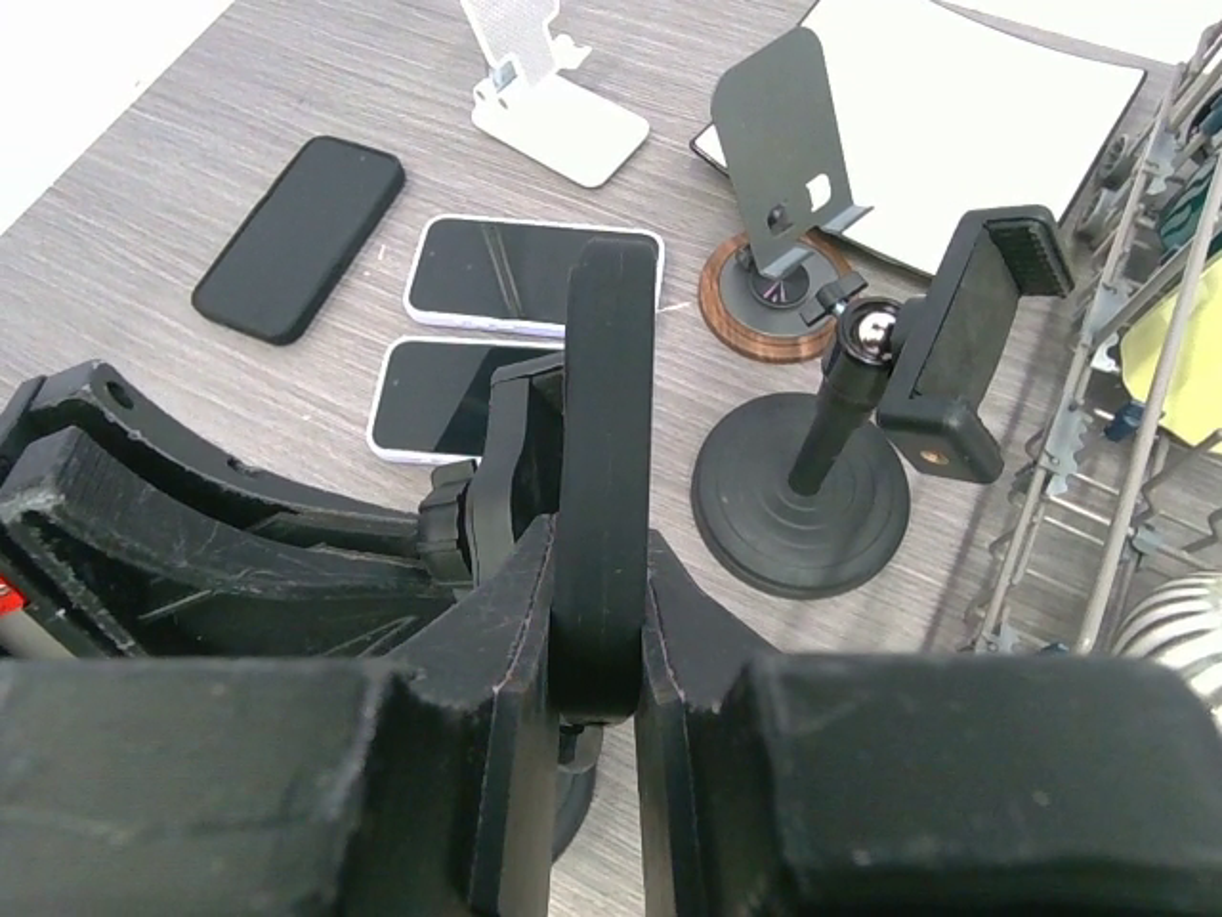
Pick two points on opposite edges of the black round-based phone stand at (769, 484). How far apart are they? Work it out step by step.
Real size ≈ 10.9 cm
Edge pixels: (700, 451), (898, 546)
Size in pixels = sqrt((898 - 700)^2 + (546 - 451)^2) = 220 px
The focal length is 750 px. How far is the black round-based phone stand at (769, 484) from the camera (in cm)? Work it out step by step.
Depth = focal length * real size / size in pixels = 750 * 10.9 / 220 = 37.2 cm
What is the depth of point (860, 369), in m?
0.235
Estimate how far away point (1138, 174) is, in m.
0.373
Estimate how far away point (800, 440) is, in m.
0.389
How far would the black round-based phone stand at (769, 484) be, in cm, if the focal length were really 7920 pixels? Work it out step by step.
Depth = focal length * real size / size in pixels = 7920 * 10.9 / 220 = 392.4 cm
